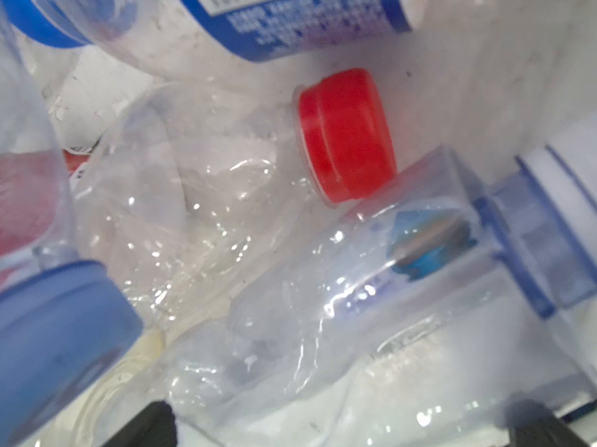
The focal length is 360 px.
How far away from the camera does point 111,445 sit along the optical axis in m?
0.08

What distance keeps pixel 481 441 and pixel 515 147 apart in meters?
0.09

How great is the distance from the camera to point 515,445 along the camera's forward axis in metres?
0.09

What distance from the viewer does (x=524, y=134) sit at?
9.0cm

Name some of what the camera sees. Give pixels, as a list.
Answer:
- red-capped bottle [224, 162]
- crumpled clear bottle [388, 316]

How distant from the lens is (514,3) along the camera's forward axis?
0.08 meters

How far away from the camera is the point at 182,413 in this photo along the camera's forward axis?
0.404 feet

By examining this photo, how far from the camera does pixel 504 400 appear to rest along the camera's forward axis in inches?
3.29

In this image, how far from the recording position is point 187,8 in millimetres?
70

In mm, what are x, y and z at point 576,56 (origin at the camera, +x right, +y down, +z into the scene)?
(70, -39, 80)

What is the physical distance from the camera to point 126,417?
15.0 centimetres

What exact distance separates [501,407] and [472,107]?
7.4cm

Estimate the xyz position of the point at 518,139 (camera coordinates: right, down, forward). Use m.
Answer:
(0.061, -0.022, 0.091)

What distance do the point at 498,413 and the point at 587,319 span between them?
0.04 m
